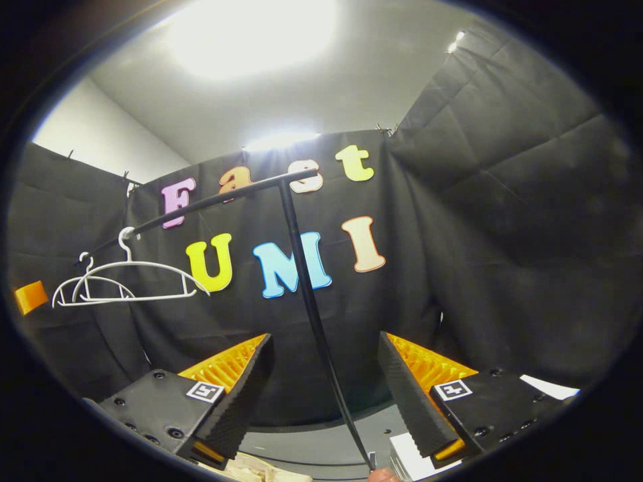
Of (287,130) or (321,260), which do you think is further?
(287,130)

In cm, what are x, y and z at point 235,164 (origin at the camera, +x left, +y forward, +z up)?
(53.6, 118.4, 54.3)

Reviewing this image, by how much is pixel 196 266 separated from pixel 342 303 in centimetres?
83.3

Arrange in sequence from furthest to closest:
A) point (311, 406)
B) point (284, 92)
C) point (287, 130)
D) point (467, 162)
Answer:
point (287, 130), point (284, 92), point (311, 406), point (467, 162)

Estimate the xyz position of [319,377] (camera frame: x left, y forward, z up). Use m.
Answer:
(0.018, 0.958, -0.847)

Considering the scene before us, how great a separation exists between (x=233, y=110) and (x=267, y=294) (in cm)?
247.2

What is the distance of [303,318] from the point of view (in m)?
1.020

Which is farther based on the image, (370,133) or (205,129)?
(205,129)

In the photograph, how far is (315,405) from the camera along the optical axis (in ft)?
3.013

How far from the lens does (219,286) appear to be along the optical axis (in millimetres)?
1033

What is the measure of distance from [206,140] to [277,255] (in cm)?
265.0

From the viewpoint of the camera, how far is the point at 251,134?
254.0 cm

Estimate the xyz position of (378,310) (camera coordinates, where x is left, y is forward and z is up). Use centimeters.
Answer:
(-29.2, 103.2, -40.6)

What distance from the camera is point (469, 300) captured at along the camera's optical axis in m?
0.694

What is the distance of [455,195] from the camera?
74.0 cm

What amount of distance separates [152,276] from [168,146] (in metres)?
2.599

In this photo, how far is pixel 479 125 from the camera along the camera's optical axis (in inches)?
16.56

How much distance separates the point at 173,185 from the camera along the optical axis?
1131 mm

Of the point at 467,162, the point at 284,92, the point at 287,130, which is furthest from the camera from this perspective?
the point at 287,130

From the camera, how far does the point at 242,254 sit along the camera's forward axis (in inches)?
42.29

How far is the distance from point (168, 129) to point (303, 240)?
9.147 feet

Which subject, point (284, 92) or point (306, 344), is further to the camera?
point (284, 92)

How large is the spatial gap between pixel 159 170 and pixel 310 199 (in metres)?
2.565
